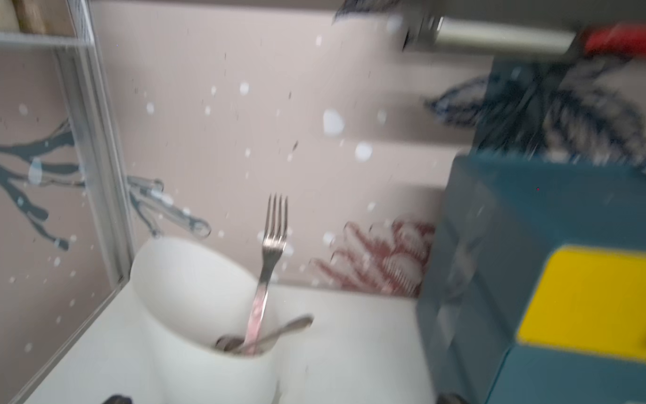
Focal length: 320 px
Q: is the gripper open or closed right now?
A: it looks open, with the dark tips at the bottom edge set well apart.
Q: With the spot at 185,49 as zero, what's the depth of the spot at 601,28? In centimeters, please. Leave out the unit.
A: -15.3
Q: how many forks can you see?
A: just one
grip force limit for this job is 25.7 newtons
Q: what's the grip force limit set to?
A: 25.7 newtons
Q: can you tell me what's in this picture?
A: a white container with a fork and another metal utensil in it sits on a white surface next to a teal and yellow box-like object, in front of a pinkish wall with plant-like patterns and white specks.
